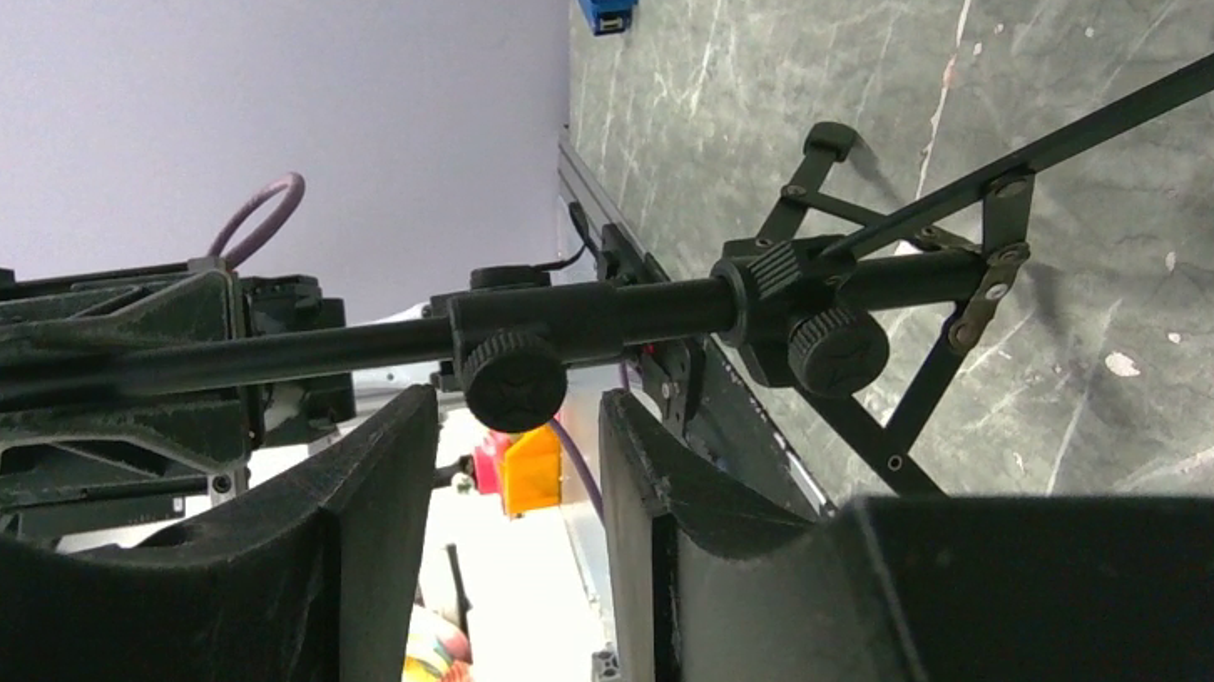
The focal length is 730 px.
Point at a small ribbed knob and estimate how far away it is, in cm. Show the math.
Position in the image: (836, 338)
Edge pixels: (790, 352), (888, 352)
Size in the image = 888 - 790 = 98 px
Real size ~ 2.1 cm
Depth = focal length * real size / size in the image = 730 * 2.1 / 98 = 15.6 cm
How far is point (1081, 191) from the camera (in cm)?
18.2
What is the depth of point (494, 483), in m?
1.46
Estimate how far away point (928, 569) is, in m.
0.03
